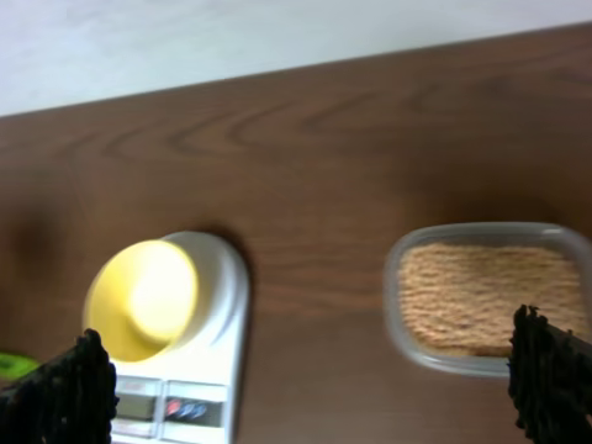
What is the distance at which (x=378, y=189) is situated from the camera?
459 millimetres

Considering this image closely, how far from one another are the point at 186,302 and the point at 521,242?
32.3 cm

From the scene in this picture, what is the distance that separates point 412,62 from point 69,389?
0.542 meters

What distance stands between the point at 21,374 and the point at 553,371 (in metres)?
0.567

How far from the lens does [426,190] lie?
0.442m

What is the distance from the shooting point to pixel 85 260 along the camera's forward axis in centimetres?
53.1

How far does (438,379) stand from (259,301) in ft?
0.640

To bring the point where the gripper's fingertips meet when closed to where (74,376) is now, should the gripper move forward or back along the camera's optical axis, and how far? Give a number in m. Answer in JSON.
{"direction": "back", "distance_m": 0.018}

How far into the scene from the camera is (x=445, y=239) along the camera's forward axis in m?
0.350

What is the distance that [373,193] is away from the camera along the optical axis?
0.458 meters

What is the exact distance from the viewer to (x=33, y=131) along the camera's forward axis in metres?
0.678

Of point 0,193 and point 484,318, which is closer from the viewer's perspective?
point 484,318

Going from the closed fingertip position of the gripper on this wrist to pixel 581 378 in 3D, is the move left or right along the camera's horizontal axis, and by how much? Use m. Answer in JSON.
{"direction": "right", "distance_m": 0.050}

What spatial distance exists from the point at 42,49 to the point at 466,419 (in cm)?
69.6

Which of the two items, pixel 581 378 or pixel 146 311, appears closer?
pixel 581 378

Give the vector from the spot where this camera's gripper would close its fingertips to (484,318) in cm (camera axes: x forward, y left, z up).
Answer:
(22.9, -15.3, -4.5)

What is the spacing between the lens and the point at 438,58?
20.17 inches

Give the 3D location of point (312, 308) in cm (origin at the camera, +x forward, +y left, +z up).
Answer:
(42.2, -1.8, -9.1)

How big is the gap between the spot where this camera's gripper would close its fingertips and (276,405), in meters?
0.331

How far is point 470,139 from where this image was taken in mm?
453

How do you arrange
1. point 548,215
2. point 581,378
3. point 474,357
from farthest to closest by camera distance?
point 548,215 > point 474,357 > point 581,378

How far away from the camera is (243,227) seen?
48.5 cm

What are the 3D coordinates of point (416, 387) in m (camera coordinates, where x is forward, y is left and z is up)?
(0.365, -0.110, -0.152)

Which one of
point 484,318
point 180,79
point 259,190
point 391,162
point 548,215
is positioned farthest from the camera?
point 180,79

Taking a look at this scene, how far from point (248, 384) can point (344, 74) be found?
0.406 meters

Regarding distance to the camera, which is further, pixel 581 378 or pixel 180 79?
pixel 180 79

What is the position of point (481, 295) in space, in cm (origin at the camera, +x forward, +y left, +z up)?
(33.3, -15.5, -6.1)
